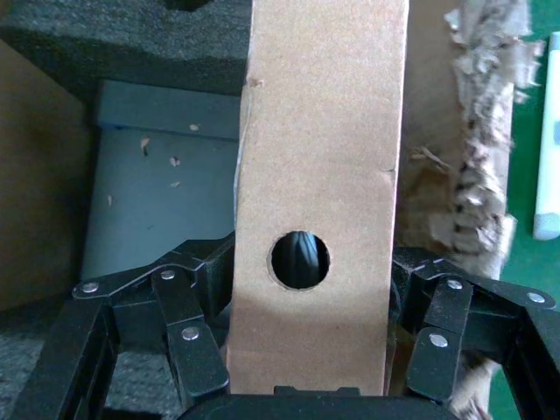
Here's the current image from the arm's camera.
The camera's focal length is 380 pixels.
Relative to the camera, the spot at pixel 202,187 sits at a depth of 14.4 in.
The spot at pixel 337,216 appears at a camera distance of 4.6 in.
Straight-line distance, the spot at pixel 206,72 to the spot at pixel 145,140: 4.1 in.
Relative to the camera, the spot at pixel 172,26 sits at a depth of 10.7 in.
